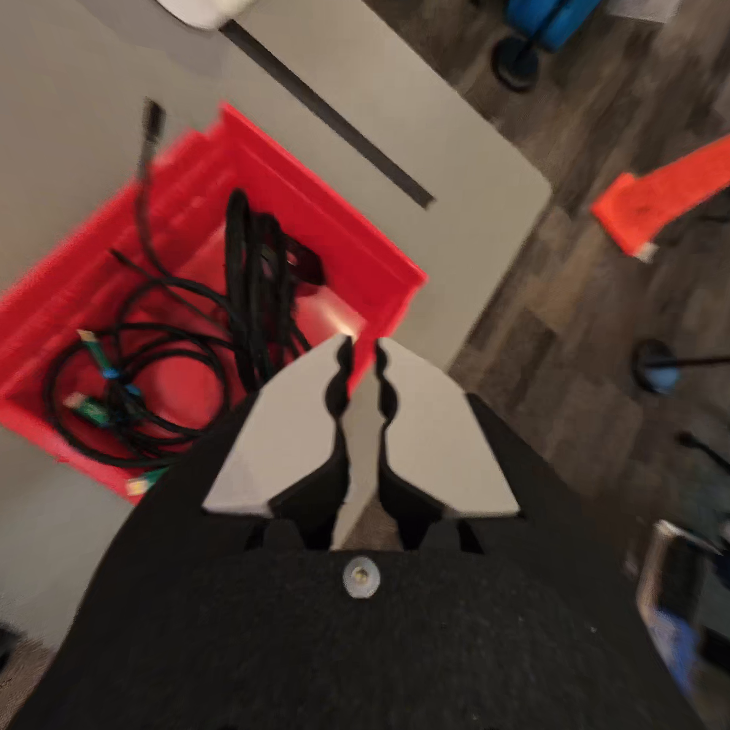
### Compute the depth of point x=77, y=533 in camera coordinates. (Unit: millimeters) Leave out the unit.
272

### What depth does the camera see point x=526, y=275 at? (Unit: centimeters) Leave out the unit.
127.3

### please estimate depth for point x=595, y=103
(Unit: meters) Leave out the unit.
1.476

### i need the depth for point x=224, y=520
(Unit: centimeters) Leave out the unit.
6.0

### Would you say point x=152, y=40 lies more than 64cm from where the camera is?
no

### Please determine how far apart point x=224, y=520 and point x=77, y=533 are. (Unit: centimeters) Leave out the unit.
33.3

